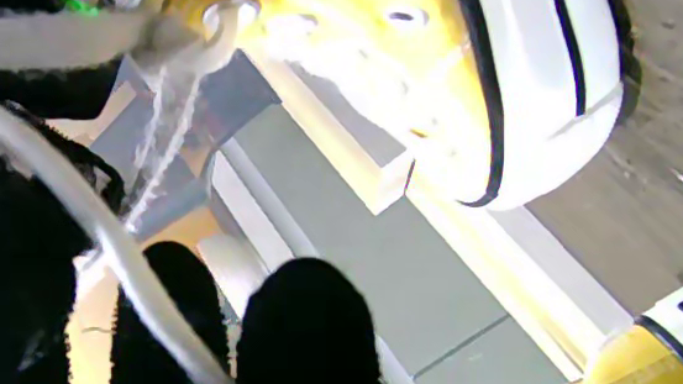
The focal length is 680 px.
Operator: how far away is the top eyelet at (227, 14) from the camera in this shot
Tell me briefly.
Robot: It's roughly 12.9 cm from the lens.
Operator: Which is the far one, the spot at (315, 4) or the spot at (536, 52)? Tell me briefly.
Robot: The more distant is the spot at (536, 52).
Operator: Distance between the spot at (334, 317) and the top eyelet at (227, 14) please
Tell me briefly.
Robot: Estimated: 6.2 cm.
Operator: Could you estimate how far the spot at (442, 67) is from the camera? Tell me briefly.
Robot: I'd estimate 15.3 cm.
Operator: Given the spot at (334, 317) and the spot at (362, 209), return the one closer to the camera. Tell me briefly.
Robot: The spot at (334, 317) is closest.
Operator: Tell me the distance from the camera to the spot at (448, 133). Tell me briefly.
Robot: Estimated at 17.7 cm.
Operator: How far into the scene is the spot at (537, 379), counting from the camera? Tell me briefly.
Robot: The spot at (537, 379) sits about 49.7 cm away.
